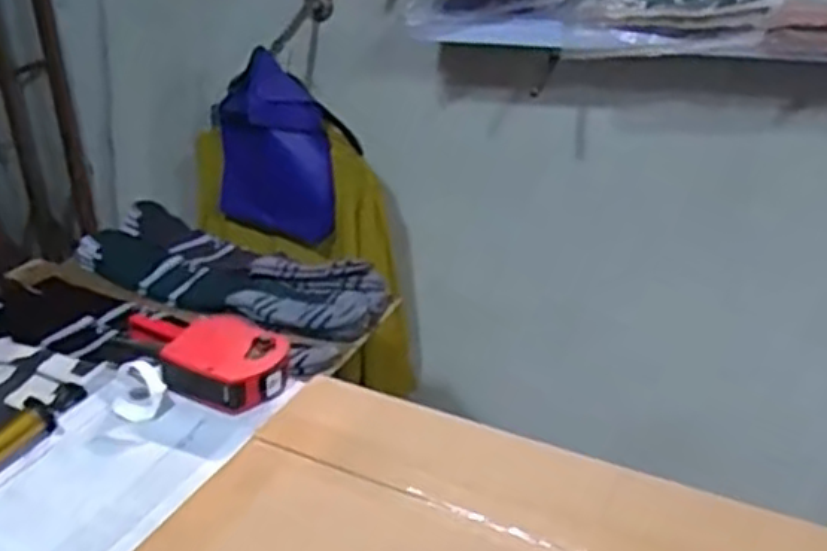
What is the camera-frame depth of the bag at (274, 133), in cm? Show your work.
Edges: (267, 48), (278, 236)
True size across the line of sight: about 36.7 cm
Apparent size = sqrt((278 - 267)^2 + (236 - 48)^2) = 188 px
Focal length: about 880 px
Distance = focal length * true size / apparent size = 880 * 36.7 / 188 = 171.8 cm
